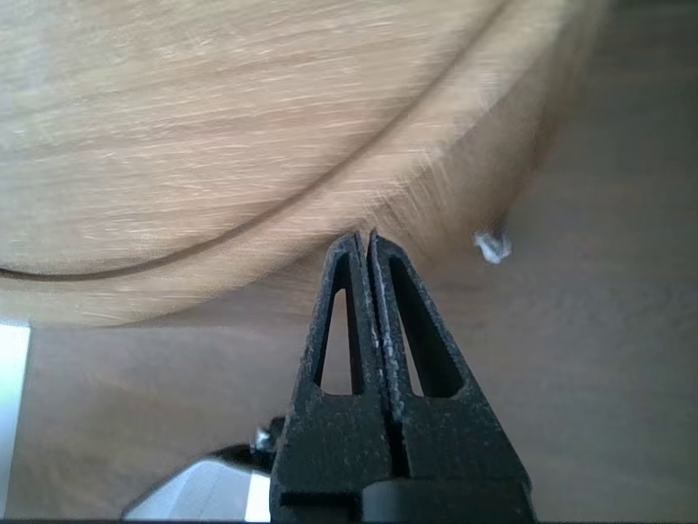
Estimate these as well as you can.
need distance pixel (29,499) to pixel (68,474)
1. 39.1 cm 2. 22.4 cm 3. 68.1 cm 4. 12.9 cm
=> 4. 12.9 cm
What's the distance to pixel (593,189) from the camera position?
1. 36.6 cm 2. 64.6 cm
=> 2. 64.6 cm
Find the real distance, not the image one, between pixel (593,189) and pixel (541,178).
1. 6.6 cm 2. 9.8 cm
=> 1. 6.6 cm
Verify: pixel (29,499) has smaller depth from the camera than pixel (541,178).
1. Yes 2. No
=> 2. No
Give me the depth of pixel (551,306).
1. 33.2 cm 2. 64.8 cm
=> 2. 64.8 cm
